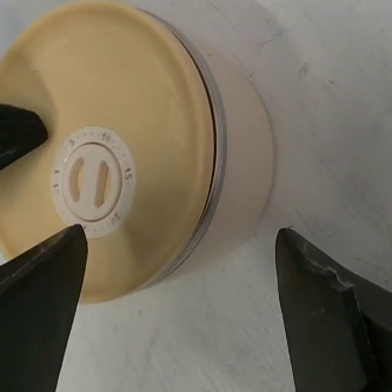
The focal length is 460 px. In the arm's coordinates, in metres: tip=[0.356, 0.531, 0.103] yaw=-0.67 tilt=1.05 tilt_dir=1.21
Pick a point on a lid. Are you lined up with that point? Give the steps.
Lid: pixel (127, 98)
Going straight down, the gripper lands at: (184, 238)
Error right in the image ≈ -0.024 m
Error up in the image ≈ 0.049 m
Image right, in the arm's axes = (cos(yaw), sin(yaw)) = (cos(-0.67), sin(-0.67)) = (0.784, -0.621)
Image up, in the arm's axes = (-sin(yaw), cos(yaw)) = (0.621, 0.784)
Move = error right * image right + error up * image up = -0.024 * (0.784, -0.621) + 0.049 * (0.621, 0.784) = (0.012, 0.053) m
New position = tip + move = (0.356, 0.531) + (0.012, 0.053) = (0.368, 0.584) m
Distance to move = sqrt(0.012^2 + 0.053^2) = 0.054 m
Lined up (within 0.02 m)? 0.054 >= 0.02, so no
